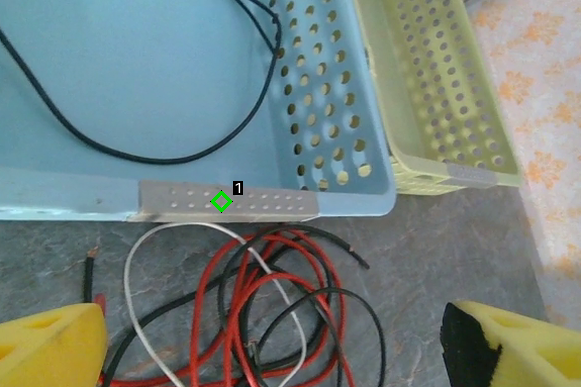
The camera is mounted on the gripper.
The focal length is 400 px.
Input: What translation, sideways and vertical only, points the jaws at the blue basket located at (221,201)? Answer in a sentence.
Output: Aligning the claw with the blue basket located at (221,201) in the end effector's frame takes 18 millimeters to the left and 4 millimeters up.
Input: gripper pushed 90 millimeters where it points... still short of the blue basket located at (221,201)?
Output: No
